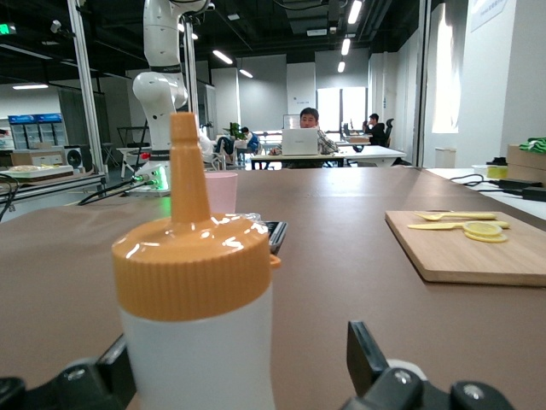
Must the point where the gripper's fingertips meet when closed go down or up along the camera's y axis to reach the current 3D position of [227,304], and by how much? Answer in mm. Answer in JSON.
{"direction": "up", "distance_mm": 29}

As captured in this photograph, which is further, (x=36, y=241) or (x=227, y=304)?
(x=36, y=241)

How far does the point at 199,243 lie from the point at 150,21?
1152 millimetres

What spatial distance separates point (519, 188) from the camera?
1.014 m

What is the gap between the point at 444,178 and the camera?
1283 mm

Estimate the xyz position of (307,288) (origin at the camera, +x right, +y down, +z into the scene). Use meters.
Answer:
(0.040, 0.102, 0.413)

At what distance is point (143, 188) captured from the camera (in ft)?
3.665

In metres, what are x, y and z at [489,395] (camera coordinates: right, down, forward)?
(0.061, 0.053, 0.092)

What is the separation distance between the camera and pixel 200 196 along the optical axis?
114mm

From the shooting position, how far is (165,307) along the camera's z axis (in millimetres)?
100

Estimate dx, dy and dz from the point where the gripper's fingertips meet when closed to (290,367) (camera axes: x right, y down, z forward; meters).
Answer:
(0.023, 0.073, 0.108)

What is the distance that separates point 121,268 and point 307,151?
9.399 ft

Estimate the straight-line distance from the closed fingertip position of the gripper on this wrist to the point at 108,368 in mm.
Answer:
69

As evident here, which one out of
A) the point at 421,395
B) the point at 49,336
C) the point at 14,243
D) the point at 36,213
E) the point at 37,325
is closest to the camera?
the point at 421,395

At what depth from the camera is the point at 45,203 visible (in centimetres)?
161.5

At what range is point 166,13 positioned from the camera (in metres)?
1.024

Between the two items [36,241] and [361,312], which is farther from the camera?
[36,241]

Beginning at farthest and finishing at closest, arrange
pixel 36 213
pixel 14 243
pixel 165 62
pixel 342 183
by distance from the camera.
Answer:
pixel 342 183 > pixel 165 62 > pixel 36 213 > pixel 14 243

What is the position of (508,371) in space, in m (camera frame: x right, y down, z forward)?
(0.184, 0.131, 0.259)

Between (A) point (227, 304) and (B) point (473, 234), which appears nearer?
(A) point (227, 304)

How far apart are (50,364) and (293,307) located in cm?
23.3

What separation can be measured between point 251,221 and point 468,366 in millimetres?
252

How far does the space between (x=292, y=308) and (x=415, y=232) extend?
1.012ft

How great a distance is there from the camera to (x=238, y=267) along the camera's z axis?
0.105 metres

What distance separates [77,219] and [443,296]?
31.30 inches

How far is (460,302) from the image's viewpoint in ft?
1.200

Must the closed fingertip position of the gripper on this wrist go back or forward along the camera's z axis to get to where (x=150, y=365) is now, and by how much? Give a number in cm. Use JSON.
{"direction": "back", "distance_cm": 5.8}
